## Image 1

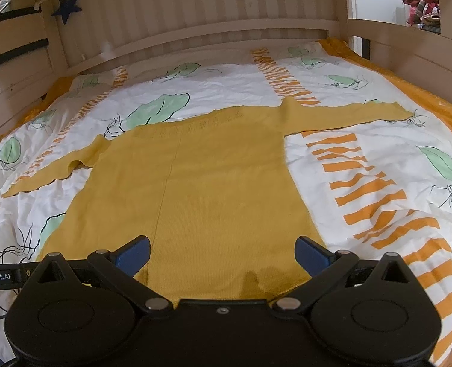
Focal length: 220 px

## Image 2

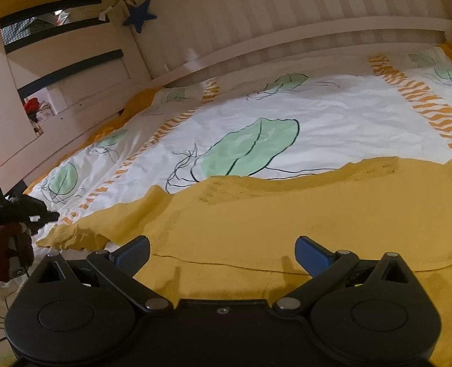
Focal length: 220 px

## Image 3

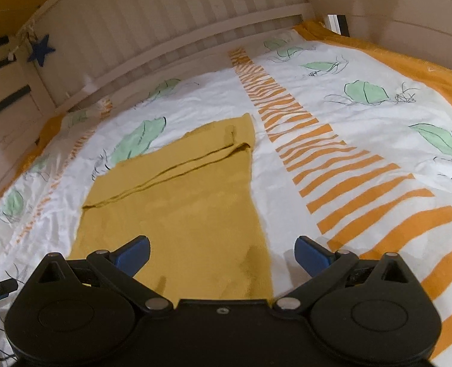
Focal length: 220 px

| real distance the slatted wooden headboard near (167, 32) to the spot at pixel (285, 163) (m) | 1.18 |
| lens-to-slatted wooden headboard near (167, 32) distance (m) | 1.03 |
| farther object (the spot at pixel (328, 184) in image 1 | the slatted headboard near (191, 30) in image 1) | slatted headboard near (191, 30) in image 1 |
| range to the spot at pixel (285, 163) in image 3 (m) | 0.29 |
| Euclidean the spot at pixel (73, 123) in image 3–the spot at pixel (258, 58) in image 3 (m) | 1.11 |
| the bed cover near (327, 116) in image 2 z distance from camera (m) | 0.40 |
